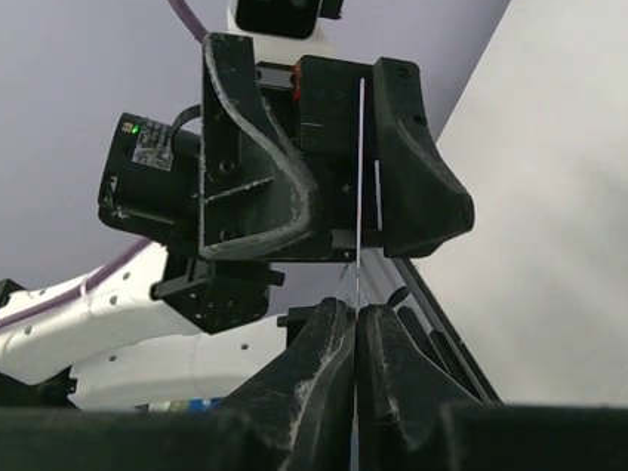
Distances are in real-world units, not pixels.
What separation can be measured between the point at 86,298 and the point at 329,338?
38.3cm

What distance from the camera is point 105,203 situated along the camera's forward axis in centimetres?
33.8

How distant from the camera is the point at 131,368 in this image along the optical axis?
508mm

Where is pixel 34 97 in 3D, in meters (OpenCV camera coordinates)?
(-0.308, -0.154, 0.673)

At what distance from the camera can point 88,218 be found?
0.743 metres

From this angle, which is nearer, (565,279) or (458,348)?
(565,279)

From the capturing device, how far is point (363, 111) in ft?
0.944

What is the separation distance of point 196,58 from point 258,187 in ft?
1.613

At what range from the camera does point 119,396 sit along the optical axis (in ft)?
1.666

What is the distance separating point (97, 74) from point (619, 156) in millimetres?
548

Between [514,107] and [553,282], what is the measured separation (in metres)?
0.208

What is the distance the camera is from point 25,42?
64.6 cm

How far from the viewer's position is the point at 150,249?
0.432m

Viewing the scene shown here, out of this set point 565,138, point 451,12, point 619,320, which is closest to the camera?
point 619,320

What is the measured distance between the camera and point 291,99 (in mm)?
286

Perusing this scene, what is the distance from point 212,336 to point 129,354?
72 millimetres

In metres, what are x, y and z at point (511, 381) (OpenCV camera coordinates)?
(0.159, 0.117, 0.453)

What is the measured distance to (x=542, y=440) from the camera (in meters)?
0.031

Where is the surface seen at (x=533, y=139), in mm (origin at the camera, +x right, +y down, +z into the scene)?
(204, -89, 523)

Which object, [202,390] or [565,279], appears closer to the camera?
[565,279]

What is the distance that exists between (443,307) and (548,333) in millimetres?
157

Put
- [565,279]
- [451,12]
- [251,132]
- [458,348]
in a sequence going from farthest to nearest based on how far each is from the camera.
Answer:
[451,12] > [458,348] > [565,279] > [251,132]

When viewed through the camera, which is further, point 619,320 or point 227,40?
point 619,320
